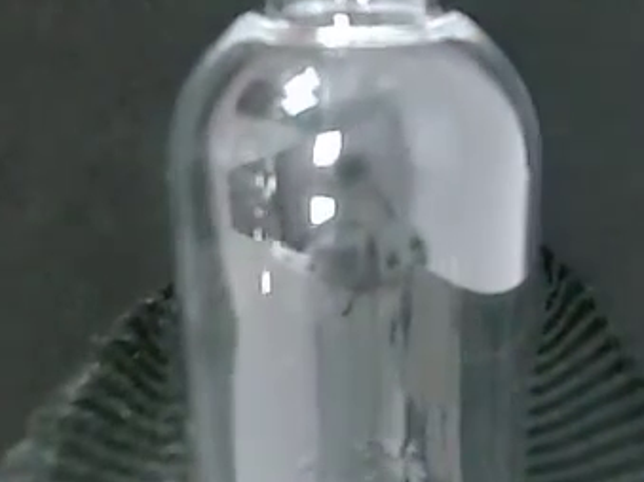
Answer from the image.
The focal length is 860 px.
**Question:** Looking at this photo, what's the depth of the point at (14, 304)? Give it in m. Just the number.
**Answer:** 0.145

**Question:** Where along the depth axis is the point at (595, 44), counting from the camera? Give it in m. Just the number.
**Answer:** 0.164

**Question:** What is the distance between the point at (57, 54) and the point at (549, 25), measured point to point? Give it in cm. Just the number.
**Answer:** 8.8

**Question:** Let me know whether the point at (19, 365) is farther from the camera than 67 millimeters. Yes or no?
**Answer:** yes

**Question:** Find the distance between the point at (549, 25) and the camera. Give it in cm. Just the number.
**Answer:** 16.0

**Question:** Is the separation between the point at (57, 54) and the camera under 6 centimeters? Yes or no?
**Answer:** no

